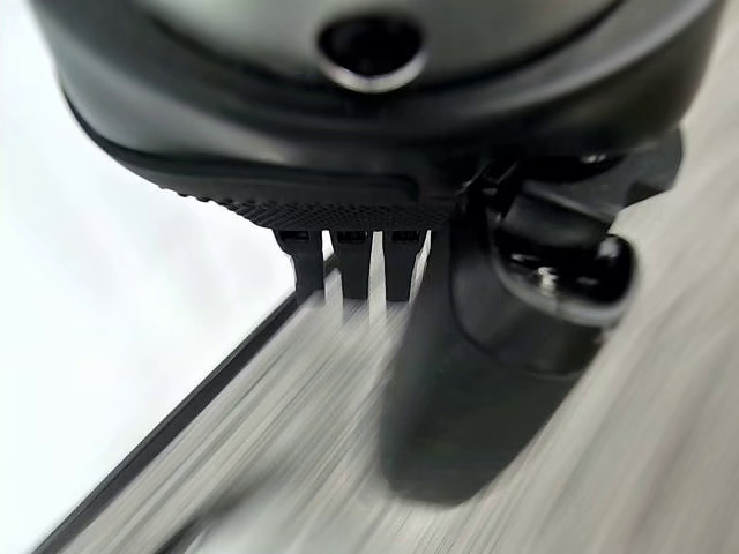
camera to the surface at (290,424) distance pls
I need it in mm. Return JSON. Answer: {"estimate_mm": 590}
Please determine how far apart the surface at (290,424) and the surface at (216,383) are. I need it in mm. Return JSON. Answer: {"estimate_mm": 145}
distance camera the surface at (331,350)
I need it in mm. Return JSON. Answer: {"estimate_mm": 630}
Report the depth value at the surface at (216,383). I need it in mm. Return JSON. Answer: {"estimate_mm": 599}
